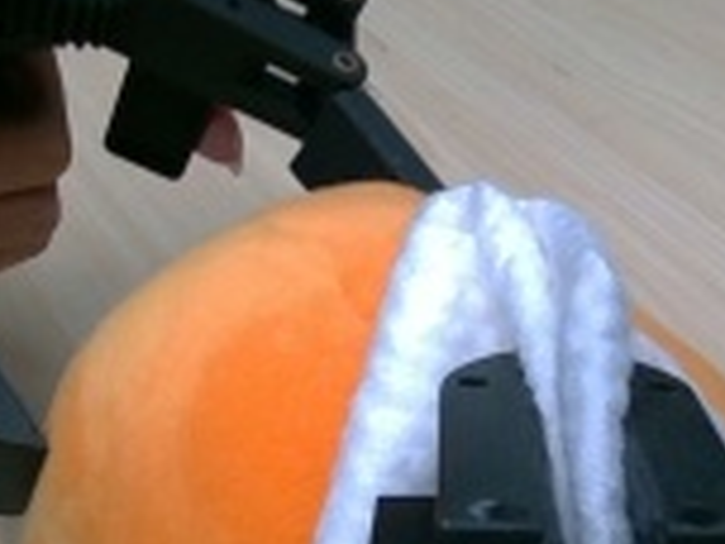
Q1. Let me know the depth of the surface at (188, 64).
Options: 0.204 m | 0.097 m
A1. 0.204 m

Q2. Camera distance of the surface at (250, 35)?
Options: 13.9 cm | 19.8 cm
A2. 19.8 cm

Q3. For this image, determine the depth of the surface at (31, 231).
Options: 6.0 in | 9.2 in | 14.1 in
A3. 9.2 in

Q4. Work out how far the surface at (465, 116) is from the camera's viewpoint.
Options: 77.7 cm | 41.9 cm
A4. 41.9 cm

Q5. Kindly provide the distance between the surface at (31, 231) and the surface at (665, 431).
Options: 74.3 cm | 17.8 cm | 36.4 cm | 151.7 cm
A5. 17.8 cm

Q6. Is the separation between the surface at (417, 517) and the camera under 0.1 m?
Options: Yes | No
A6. Yes

